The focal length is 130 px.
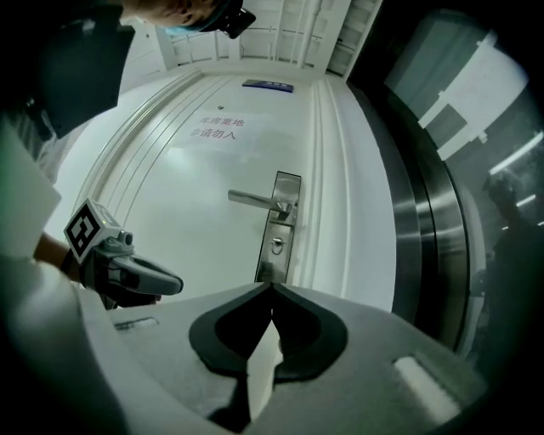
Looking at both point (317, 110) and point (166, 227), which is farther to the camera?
point (317, 110)

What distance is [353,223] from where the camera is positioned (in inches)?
10.36

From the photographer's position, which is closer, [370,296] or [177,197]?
[370,296]

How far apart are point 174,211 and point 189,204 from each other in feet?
0.15

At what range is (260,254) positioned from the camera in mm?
273

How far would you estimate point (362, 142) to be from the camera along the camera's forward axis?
38.6 centimetres

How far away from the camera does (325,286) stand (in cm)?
22.9

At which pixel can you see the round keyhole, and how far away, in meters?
(276, 247), 0.276 meters

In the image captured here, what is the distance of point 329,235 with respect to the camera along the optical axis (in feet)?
0.86

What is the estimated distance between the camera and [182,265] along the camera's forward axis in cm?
25.1

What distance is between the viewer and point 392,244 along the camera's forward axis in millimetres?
284

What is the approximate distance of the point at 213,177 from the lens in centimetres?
32.2

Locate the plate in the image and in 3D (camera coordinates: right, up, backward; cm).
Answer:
(280, 223), at (1.5, -1.5, -29.1)

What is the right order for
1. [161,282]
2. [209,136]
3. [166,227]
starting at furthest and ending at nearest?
[209,136]
[166,227]
[161,282]

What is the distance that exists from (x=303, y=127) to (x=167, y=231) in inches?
21.64

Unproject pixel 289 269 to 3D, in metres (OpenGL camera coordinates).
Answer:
(0.033, -0.114, -0.265)

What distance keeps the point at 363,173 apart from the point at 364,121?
1.257 feet

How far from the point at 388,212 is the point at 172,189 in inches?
24.93

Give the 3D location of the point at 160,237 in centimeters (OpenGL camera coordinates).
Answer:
(-28.8, -5.1, -25.9)
